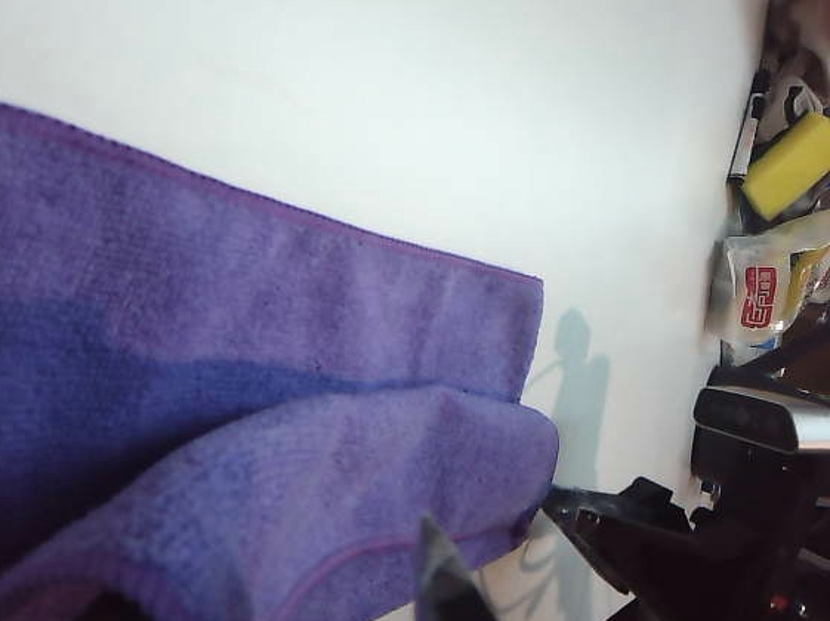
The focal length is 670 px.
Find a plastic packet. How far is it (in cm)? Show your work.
Position in the image: (765, 278)
Endpoints: (768, 231), (768, 339)
Size in pixels = 339 - 231 = 108 px
Physical size ~ 11.5 cm
Depth = focal length * physical size / size in pixels = 670 * 11.5 / 108 = 71.3 cm
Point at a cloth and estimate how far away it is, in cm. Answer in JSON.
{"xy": [95, 302], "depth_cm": 15.2}
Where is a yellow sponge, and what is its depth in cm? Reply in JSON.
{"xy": [795, 161], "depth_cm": 71.6}
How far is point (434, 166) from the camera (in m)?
0.263
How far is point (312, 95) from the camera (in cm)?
20.3
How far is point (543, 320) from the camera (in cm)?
38.1
